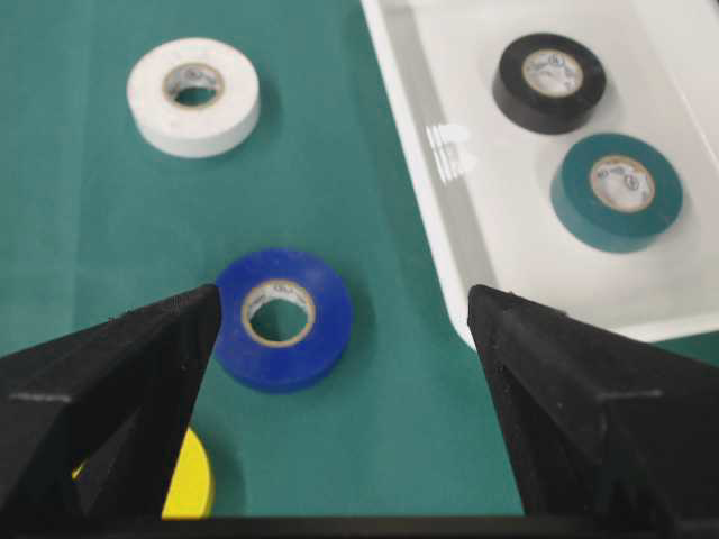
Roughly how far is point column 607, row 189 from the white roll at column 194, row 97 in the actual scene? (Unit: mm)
About 253 mm
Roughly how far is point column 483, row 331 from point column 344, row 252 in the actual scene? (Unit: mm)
About 267 mm
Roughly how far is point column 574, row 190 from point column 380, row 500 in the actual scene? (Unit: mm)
About 200 mm
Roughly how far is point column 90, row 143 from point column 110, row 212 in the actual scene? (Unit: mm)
About 50 mm
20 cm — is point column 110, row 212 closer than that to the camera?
No
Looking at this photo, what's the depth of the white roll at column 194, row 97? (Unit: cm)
About 45 cm
